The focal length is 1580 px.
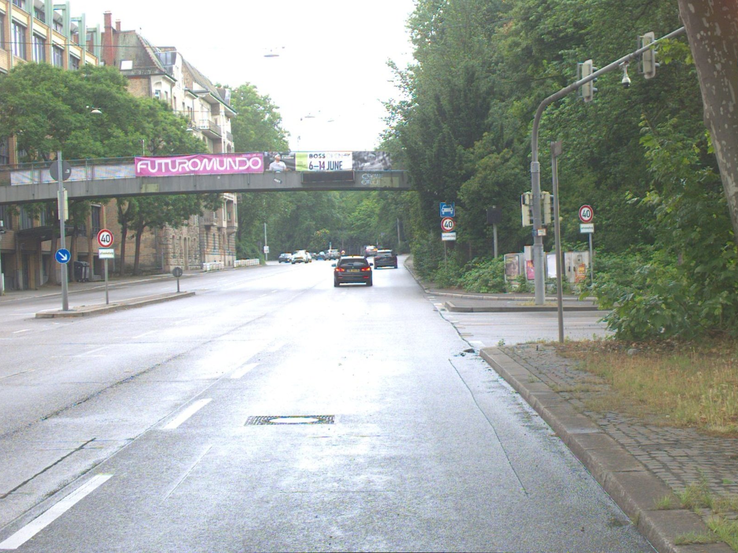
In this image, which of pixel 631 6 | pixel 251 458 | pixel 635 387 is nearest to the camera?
pixel 251 458

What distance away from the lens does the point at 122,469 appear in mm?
11408

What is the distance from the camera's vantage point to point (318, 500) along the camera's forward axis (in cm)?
980

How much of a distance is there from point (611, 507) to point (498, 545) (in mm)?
1518

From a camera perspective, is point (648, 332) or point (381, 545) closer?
point (381, 545)

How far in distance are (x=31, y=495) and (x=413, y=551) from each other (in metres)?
3.11

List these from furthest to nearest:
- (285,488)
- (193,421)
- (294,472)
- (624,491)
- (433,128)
(433,128), (193,421), (294,472), (285,488), (624,491)

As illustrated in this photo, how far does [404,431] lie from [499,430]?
83 cm

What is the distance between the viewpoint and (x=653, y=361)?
19052 millimetres

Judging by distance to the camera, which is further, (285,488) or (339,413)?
(339,413)

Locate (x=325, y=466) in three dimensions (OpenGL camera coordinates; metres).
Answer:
(-0.31, -1.37, -11.46)

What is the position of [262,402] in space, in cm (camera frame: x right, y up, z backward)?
(-112, -132, -1664)

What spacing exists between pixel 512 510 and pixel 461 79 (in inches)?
2192

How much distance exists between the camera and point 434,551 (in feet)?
27.1

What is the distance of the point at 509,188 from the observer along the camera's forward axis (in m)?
60.2

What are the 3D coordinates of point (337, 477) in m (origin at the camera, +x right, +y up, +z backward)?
(-0.22, -1.38, -10.92)

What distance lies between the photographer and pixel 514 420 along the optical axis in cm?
1443

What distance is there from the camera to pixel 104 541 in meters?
8.54

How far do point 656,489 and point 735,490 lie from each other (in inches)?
18.7

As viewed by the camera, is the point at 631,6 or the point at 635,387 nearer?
the point at 635,387

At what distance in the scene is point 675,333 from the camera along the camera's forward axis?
2247 centimetres

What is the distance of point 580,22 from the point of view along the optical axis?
5711 centimetres

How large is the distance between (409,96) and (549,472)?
205 feet
